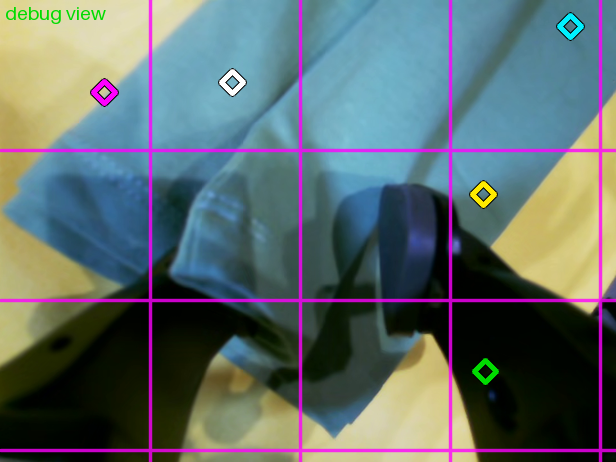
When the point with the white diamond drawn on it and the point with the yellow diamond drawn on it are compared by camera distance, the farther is the point with the yellow diamond drawn on it.
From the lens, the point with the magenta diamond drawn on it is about 10.8cm away.
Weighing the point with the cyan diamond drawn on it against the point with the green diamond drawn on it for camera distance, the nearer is the point with the green diamond drawn on it.
